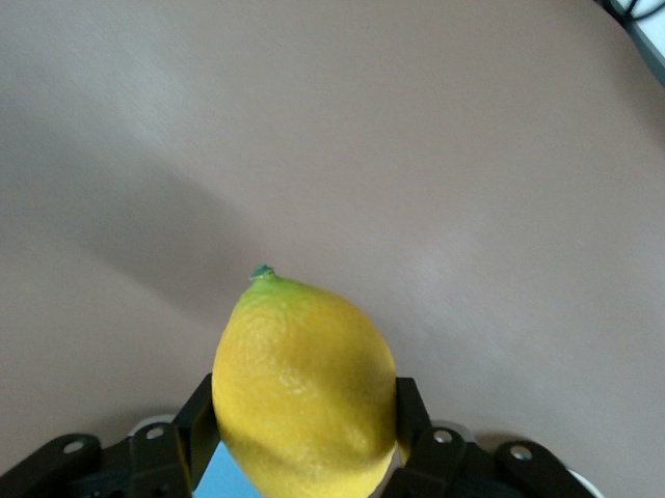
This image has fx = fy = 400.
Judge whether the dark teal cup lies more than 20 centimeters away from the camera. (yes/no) I can't find the dark teal cup in this picture.
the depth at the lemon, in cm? roughly 12.9 centimeters
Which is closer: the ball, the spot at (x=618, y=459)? There isn't a ball in this view.
